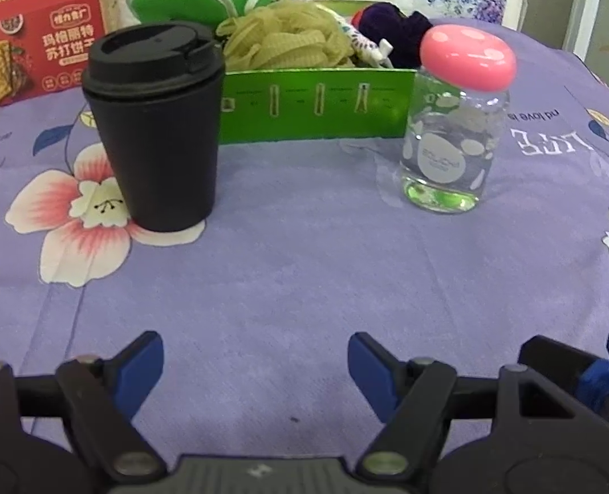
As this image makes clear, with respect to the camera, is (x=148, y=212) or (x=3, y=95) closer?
(x=148, y=212)

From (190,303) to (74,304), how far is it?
0.231ft

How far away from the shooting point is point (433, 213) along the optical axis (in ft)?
1.001

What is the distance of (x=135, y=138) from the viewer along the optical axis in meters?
0.217

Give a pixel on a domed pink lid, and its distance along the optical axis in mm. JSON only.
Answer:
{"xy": [469, 58], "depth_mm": 228}

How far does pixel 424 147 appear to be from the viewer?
283mm

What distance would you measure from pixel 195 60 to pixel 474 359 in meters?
0.220

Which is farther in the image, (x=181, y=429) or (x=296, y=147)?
(x=296, y=147)

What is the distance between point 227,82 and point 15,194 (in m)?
0.199

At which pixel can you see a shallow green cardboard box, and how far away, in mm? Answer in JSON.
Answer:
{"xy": [319, 106], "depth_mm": 340}

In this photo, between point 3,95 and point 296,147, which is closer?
point 296,147

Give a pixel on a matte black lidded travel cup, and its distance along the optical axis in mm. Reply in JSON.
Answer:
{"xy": [153, 126], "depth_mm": 212}

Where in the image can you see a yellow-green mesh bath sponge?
(287,40)

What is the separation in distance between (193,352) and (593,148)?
458 mm

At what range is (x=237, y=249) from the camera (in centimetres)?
26.7

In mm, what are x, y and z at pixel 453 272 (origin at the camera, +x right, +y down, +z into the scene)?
(96, 16, 262)

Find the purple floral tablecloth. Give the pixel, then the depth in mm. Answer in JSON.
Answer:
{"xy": [307, 268], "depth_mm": 258}

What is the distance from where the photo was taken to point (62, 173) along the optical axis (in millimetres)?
310

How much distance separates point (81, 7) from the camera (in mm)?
367

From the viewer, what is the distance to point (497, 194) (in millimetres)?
324

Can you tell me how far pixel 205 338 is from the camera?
218mm

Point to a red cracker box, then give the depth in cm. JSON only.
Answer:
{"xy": [19, 46], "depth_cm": 37.0}

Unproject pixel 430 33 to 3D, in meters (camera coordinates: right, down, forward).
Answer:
(0.086, -0.138, 0.245)
